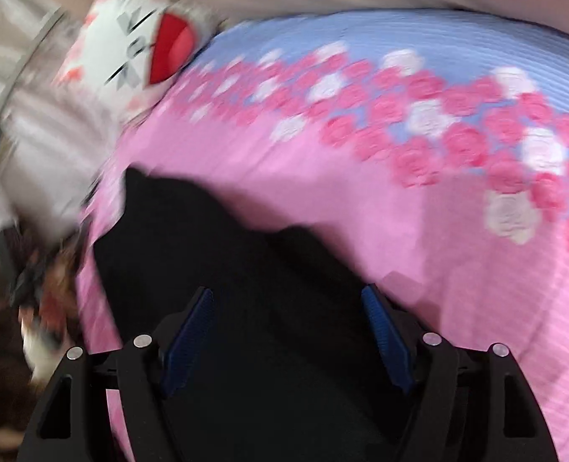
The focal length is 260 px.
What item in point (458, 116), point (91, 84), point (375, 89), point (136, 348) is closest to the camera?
point (136, 348)

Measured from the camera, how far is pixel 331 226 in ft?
0.62

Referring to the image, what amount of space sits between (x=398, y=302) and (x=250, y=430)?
13.3 cm

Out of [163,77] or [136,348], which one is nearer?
[136,348]

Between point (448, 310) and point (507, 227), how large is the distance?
0.209 feet

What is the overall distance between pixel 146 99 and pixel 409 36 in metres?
0.53

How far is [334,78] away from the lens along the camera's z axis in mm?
232

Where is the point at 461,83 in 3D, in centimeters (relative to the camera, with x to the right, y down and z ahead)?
(14.4, -11.8, 15.0)

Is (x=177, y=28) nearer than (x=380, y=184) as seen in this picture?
No

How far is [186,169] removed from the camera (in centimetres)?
34.2

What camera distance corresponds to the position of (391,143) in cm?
17.9

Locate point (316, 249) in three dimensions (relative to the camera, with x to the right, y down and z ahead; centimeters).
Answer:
(2.3, 1.3, 18.2)

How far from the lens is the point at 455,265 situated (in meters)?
0.13

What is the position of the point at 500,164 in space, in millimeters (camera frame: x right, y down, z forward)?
(144, -43, 125)

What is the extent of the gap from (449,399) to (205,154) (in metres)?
0.34

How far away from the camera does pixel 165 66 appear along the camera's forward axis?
427mm

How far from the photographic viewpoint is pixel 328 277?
0.17 m

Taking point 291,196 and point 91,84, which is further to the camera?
point 91,84

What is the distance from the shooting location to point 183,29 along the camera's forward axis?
38.0 cm

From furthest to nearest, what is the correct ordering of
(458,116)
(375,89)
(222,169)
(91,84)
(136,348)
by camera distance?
(91,84)
(222,169)
(375,89)
(458,116)
(136,348)

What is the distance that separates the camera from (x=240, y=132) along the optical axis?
0.29 meters

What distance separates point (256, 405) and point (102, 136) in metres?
0.77

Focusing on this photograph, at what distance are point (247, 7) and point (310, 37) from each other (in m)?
0.12
